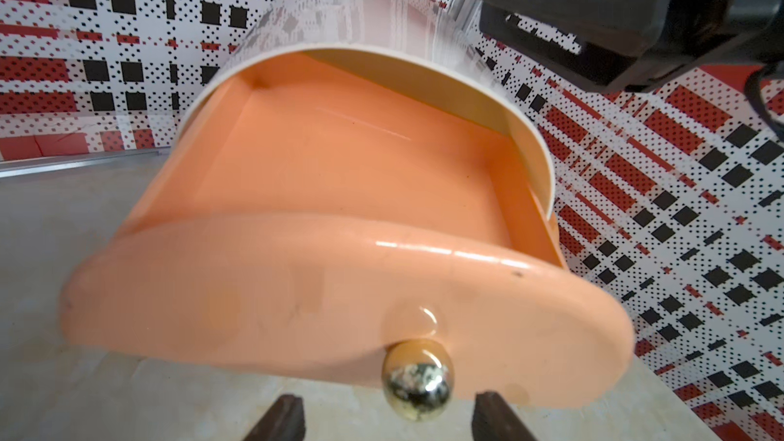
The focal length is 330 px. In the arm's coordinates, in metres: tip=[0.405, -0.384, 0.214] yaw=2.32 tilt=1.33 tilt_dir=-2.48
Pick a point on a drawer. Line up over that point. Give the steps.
Drawer: at (343, 293)
Spot straight below the gripper: (385, 412)
Offset right in the picture ≈ -0.022 m
Offset up in the picture ≈ 0.015 m
Picture right, in the arm's axes = (cos(yaw), sin(yaw)) = (cos(2.32), sin(2.32)) = (-0.681, 0.732)
Picture up, in the arm's axes = (-sin(yaw), cos(yaw)) = (-0.732, -0.681)
Move = offset right * picture right + offset up * picture up = -0.022 * (-0.681, 0.732) + 0.015 * (-0.732, -0.681) = (0.004, -0.026) m
Target = tip + move = (0.405, -0.384) + (0.004, -0.026) = (0.409, -0.410) m
Distance to move = sqrt(0.004^2 + (-0.026)^2) = 0.026 m
Lined up already (within 0.02 m)? 0.026 >= 0.02, so no
